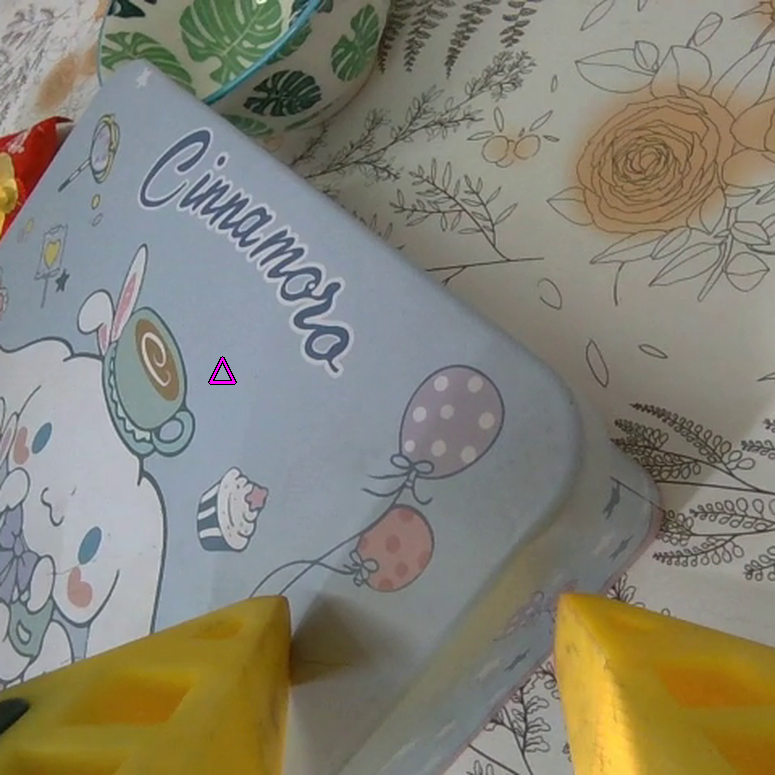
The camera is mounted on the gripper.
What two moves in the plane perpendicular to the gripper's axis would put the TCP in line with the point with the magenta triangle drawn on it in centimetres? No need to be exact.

left 4 centimeters; up 3 centimeters

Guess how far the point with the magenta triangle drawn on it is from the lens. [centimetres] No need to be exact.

about 12 centimeters

